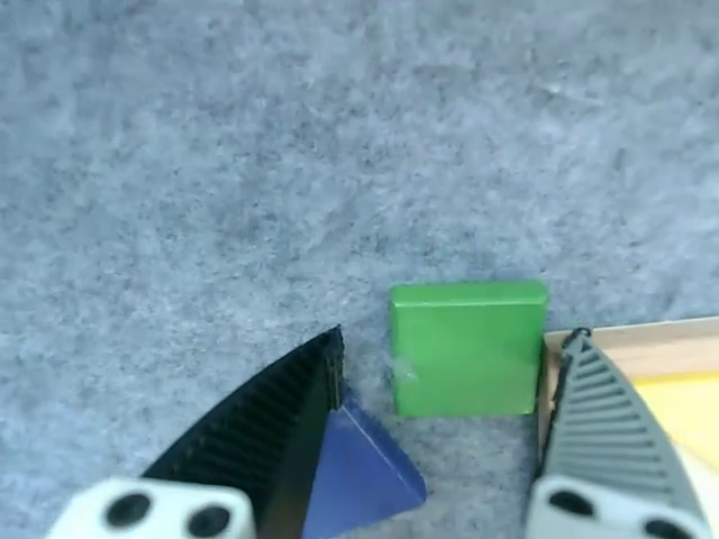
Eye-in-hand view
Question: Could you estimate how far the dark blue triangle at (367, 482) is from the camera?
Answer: 141 millimetres

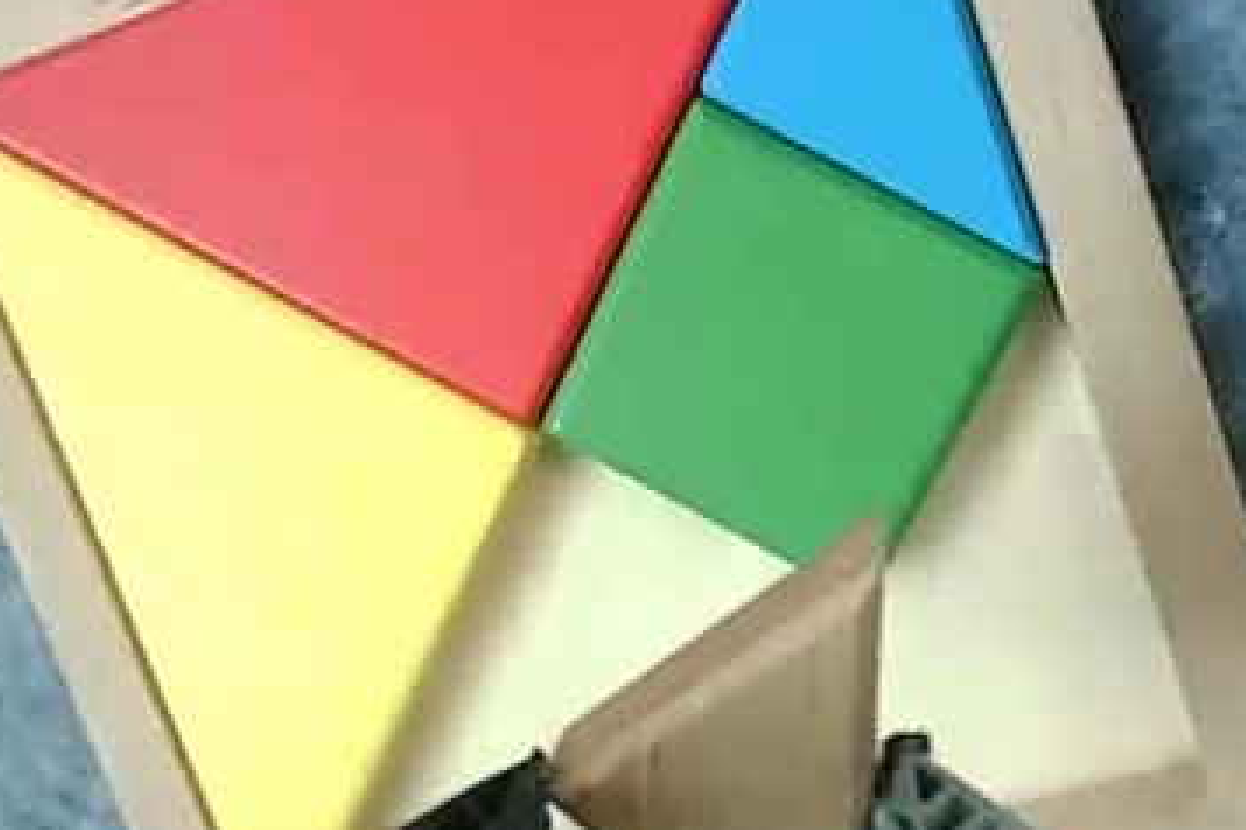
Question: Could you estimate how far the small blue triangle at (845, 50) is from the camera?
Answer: 137 millimetres

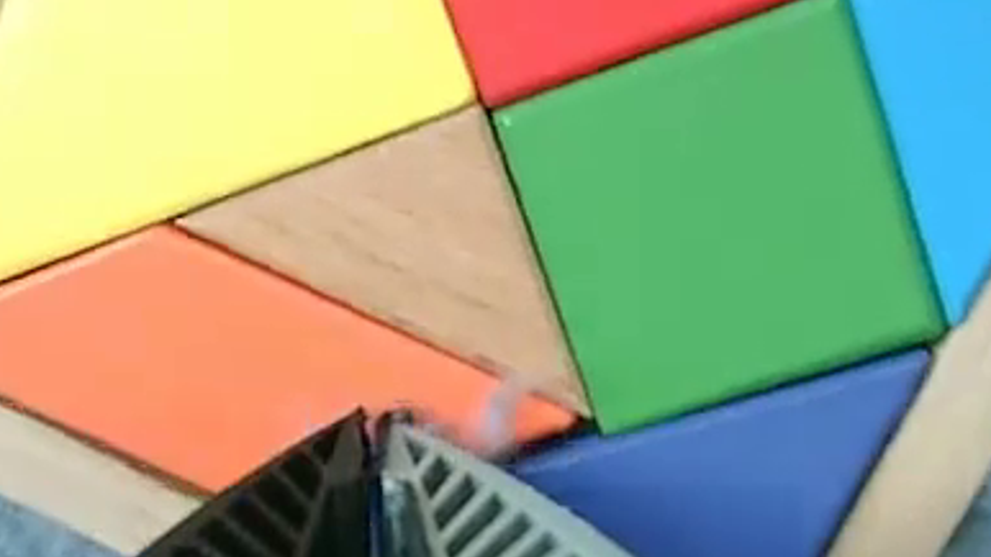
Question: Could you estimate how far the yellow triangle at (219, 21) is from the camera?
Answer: 119 millimetres

